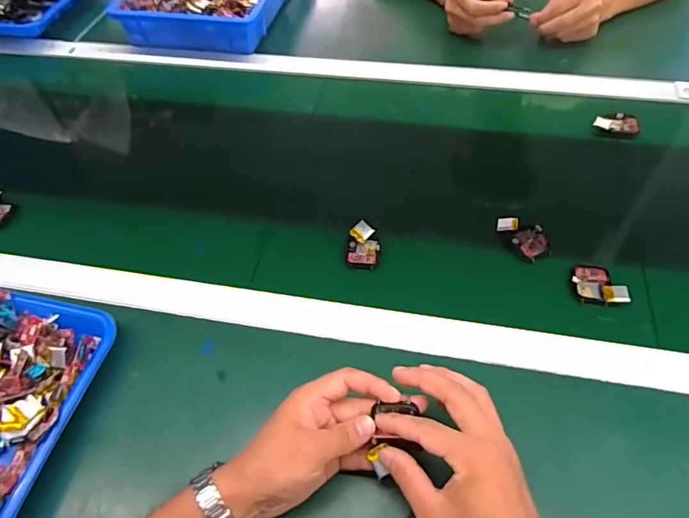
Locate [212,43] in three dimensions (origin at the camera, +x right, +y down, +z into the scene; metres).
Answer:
(-0.209, -0.341, 0.799)

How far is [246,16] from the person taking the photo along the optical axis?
29.91 inches

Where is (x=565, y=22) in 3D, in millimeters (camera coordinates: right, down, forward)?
(316, -338, 721)

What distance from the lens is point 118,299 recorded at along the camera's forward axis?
0.541m

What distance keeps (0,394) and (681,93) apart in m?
0.864

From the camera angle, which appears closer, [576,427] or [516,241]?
[576,427]

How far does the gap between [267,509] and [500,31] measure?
0.776 metres

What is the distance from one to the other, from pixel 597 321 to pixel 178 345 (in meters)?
0.416

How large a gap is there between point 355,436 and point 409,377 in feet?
0.197

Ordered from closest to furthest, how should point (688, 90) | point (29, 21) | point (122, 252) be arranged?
point (122, 252)
point (688, 90)
point (29, 21)

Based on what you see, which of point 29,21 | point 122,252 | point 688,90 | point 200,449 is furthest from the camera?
point 29,21

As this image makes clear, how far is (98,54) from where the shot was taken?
32.43 inches

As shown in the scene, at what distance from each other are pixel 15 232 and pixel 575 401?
2.083 feet

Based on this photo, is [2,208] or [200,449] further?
[2,208]

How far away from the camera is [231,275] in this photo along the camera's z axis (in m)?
0.534

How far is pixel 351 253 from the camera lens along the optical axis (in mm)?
547

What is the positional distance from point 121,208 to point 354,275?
0.276 metres

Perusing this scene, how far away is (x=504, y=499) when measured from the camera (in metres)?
0.318

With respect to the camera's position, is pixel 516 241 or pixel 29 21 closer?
pixel 516 241

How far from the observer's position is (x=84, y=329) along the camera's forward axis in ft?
1.594

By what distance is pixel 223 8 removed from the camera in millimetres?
768

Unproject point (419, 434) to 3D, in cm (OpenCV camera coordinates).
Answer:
(5.1, 12.0, 34.6)

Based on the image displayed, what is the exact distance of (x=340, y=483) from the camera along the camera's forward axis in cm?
41.8
